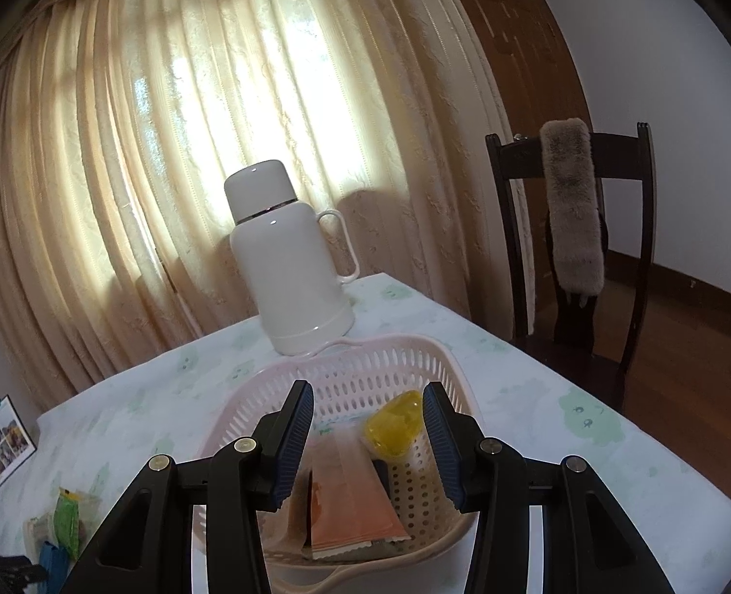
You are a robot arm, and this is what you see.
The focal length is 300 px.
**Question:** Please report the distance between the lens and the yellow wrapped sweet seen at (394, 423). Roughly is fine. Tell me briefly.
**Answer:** 7 inches, roughly.

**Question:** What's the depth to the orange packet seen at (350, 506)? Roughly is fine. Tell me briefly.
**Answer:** Around 5 inches.

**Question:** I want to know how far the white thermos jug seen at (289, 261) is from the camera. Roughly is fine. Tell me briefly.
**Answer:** Around 14 inches.

